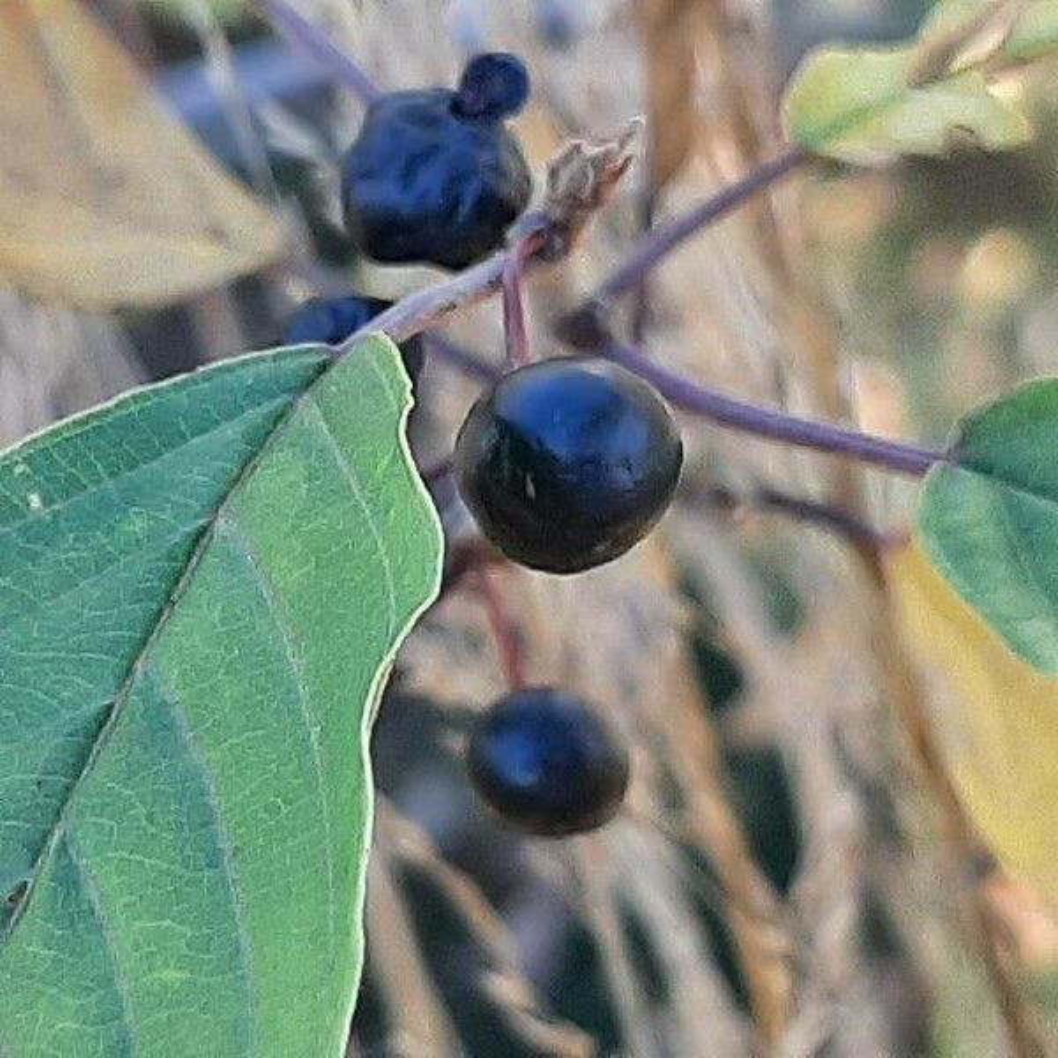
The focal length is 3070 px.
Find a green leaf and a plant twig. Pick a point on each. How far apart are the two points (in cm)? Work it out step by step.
Green leaf: pixel (893, 108), depth ≈ 12.2 cm
Plant twig: pixel (678, 237), depth ≈ 12.0 cm
Difference across the image ≈ 1.0 cm
Depth difference = 12.2 − 12.0 = 0.2 cm
Total distance = √(difference across the image² + depth difference²) = √(1.0² + 0.2²) = 1.0 cm
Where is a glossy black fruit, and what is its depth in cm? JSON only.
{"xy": [568, 462], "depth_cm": 10.0}
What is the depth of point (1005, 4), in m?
0.125
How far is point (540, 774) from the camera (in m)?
0.124
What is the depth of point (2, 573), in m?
0.100
